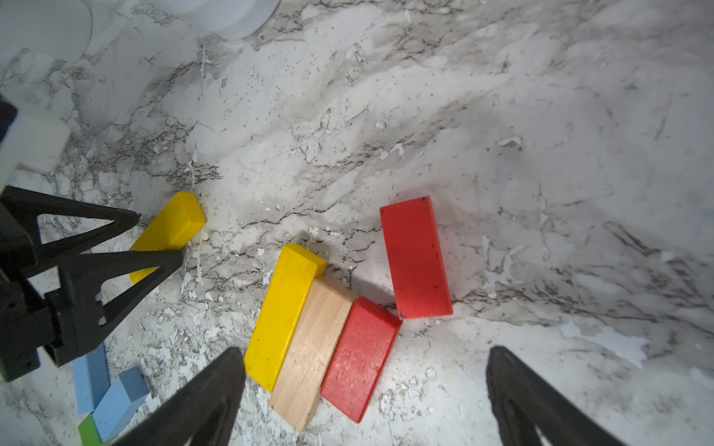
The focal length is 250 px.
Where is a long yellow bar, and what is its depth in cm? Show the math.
Position in the image: (301, 267)
Edges: (252, 377), (307, 250)
Apparent size = √((307 − 252)² + (377 − 250)²) = 138 px
Actual size ≈ 9.4 cm
Distance from the camera = focal length × actual size / apparent size = 250 × 9.4 / 138 = 17.0 cm
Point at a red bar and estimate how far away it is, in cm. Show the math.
Position in the image: (422, 294)
Edges: (389, 264), (441, 255)
Apparent size = √((441 − 389)² + (264 − 255)²) = 53 px
Actual size ≈ 2.9 cm
Distance from the camera = focal length × actual size / apparent size = 250 × 2.9 / 53 = 13.7 cm
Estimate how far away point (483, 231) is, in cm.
14.0
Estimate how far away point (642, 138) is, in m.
0.117
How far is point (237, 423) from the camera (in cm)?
19.8
